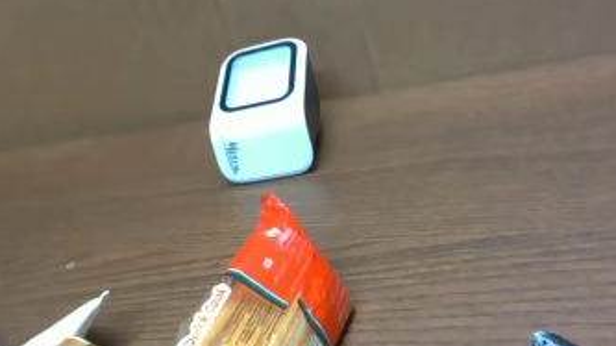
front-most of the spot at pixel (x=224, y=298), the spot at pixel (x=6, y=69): the spot at pixel (x=224, y=298)
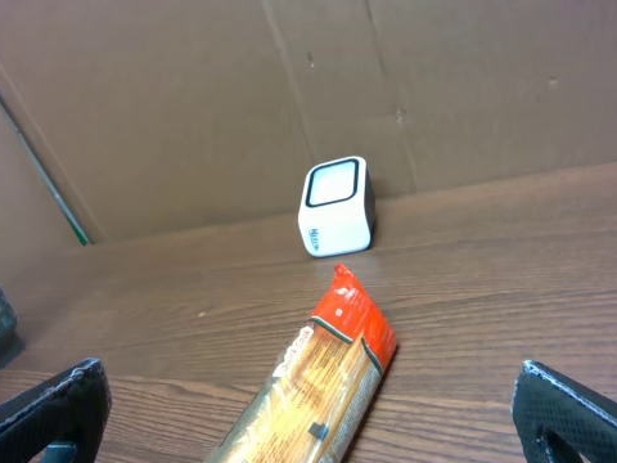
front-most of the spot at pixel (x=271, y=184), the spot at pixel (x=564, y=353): the spot at pixel (x=564, y=353)
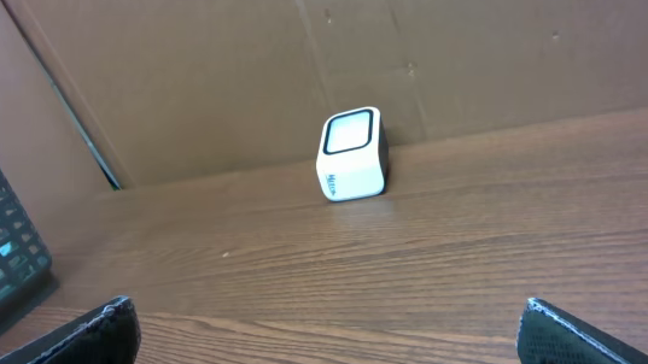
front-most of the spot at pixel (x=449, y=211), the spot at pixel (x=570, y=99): the spot at pixel (x=449, y=211)
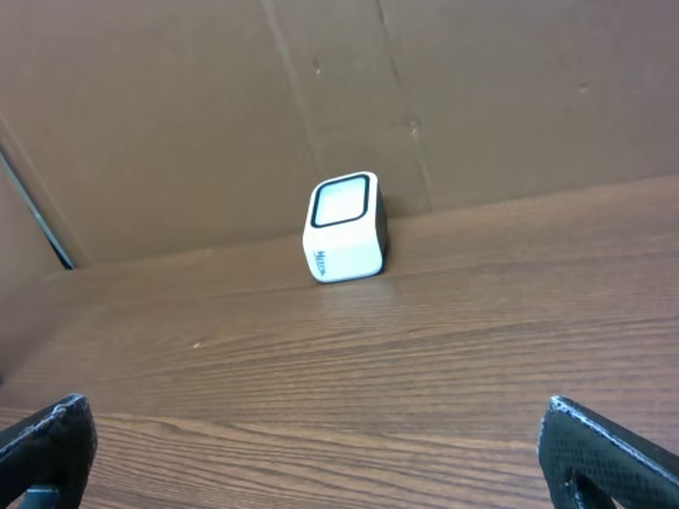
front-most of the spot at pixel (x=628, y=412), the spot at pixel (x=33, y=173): the spot at pixel (x=628, y=412)
